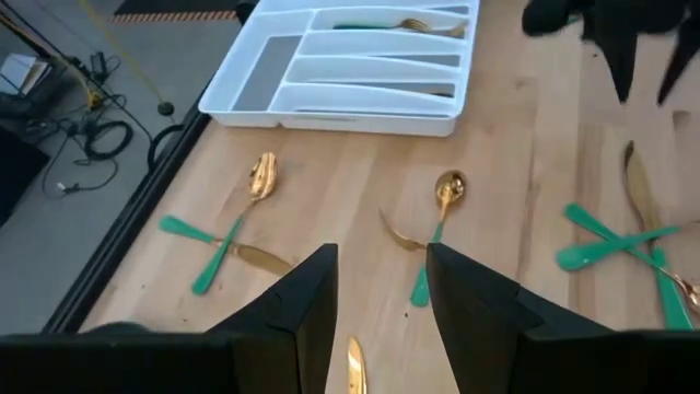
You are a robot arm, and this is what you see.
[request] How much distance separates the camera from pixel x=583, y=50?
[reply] about 47.7 cm
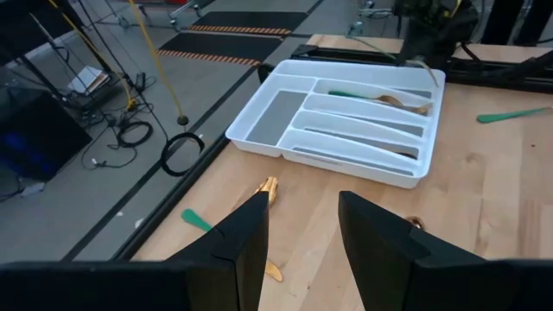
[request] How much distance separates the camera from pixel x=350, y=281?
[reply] about 39.4 cm
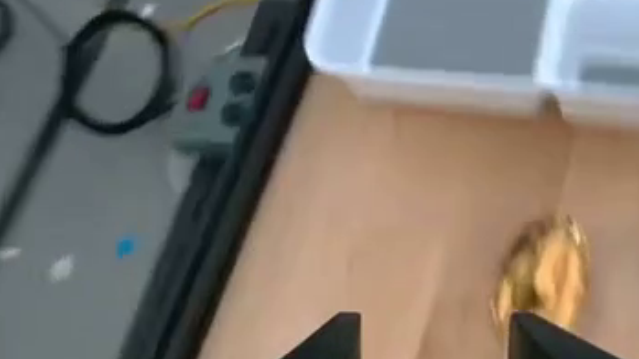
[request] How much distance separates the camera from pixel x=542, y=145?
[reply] about 29.6 cm
